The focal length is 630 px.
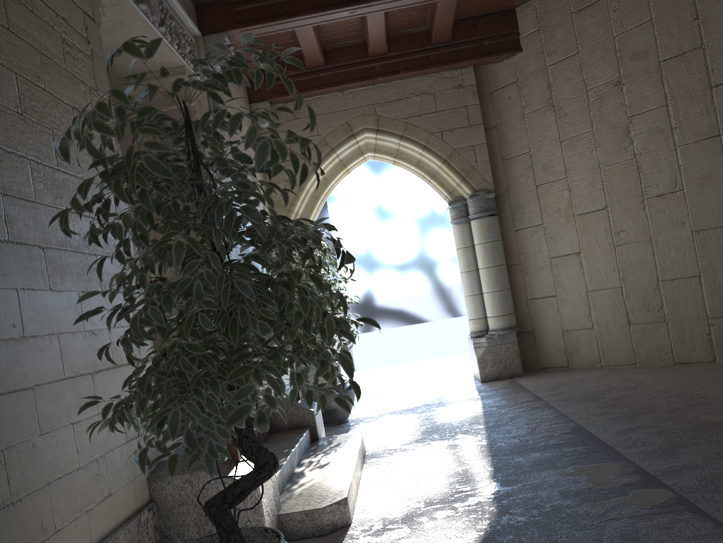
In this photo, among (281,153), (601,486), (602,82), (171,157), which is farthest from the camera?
(602,82)

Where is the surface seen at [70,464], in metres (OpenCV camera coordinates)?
(-0.86, 0.49, 1.86)

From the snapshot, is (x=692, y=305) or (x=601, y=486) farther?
(x=692, y=305)

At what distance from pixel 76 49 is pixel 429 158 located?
4.00m

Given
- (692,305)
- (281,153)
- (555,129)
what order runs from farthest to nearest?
(555,129) > (692,305) > (281,153)

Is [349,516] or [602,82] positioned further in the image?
[602,82]

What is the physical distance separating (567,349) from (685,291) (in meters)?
1.17

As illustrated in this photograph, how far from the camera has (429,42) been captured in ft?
18.9

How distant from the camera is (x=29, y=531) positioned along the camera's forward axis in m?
1.62

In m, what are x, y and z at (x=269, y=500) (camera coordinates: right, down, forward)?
(-0.36, 0.78, 2.44)

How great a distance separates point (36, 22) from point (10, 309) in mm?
1056

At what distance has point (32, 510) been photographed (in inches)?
64.8

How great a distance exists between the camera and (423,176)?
6090 millimetres

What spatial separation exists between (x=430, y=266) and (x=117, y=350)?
5.76 meters

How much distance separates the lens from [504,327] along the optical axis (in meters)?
5.82

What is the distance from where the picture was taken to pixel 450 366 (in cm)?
755

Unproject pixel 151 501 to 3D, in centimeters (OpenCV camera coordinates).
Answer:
(-78, 75, 233)

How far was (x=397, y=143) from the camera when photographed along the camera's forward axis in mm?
5976

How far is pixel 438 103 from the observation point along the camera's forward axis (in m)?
5.89

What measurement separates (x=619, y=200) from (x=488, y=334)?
1.65 metres

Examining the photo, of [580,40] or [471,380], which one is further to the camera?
[471,380]

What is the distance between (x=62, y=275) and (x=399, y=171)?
6.14 m

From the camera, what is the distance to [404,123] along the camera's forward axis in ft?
19.4
